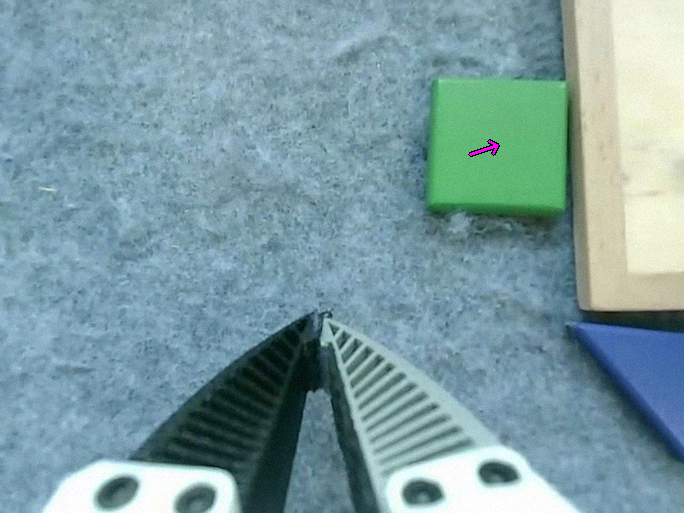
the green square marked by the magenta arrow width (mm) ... 35
